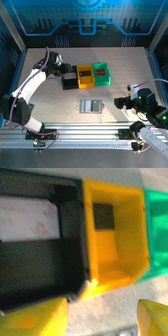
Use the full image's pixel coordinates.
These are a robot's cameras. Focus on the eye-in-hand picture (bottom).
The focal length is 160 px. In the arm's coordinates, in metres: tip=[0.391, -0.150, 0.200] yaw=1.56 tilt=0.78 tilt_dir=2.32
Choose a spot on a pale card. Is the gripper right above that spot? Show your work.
Pale card: pixel (22, 218)
Spot straight below the gripper: (33, 274)
Error right in the image ≈ -0.017 m
Error up in the image ≈ 0.083 m
Image right, in the arm's axes = (cos(yaw), sin(yaw)) = (cos(1.56), sin(1.56)) = (0.011, 1.000)
Image up, in the arm's axes = (-sin(yaw), cos(yaw)) = (-1.000, 0.011)
Move = error right × image right + error up × image up = -0.017 × (0.011, 1.000) + 0.083 × (-1.000, 0.011) = (-0.083, -0.016) m
Target = tip + move = (0.391, -0.150) + (-0.083, -0.016) = (0.308, -0.166) m
Length of the move = √((-0.083)² + (-0.016)²) = 0.085 m
Lined up (within 0.02 m)? 0.085 ≥ 0.02, so no
